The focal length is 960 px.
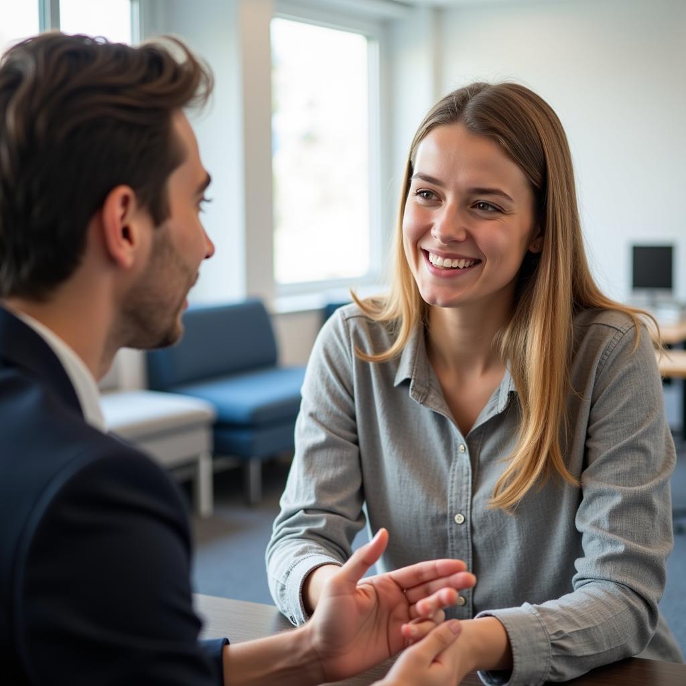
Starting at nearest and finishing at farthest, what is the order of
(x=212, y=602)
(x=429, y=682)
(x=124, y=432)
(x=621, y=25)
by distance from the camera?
(x=429, y=682), (x=212, y=602), (x=124, y=432), (x=621, y=25)

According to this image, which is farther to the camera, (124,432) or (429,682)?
(124,432)

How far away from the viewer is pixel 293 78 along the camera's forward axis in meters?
6.27

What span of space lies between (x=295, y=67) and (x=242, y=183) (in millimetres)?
1236

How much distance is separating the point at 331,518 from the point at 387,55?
6238 mm

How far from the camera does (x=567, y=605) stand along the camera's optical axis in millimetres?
1335

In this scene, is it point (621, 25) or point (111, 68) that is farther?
point (621, 25)

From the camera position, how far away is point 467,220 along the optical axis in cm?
159

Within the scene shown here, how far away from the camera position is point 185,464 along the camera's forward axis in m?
4.90

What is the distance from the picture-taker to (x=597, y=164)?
22.9ft

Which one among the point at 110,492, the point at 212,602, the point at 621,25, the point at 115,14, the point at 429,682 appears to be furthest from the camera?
the point at 621,25

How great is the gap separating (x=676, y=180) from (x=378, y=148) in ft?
7.10

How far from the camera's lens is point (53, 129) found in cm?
87

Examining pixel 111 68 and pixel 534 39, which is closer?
pixel 111 68

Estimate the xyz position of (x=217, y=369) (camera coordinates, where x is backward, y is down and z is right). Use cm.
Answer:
(-499, 14, -65)

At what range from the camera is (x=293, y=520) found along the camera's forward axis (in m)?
1.58

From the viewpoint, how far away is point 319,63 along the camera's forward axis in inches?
259

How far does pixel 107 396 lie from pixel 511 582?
3246mm

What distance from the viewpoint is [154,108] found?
94 cm

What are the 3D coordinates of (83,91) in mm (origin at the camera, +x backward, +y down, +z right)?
(-890, -233, -240)

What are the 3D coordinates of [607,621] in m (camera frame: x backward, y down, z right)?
(-1.31, 0.38, 0.36)

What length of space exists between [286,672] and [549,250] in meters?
0.81

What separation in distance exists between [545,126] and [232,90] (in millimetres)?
4083
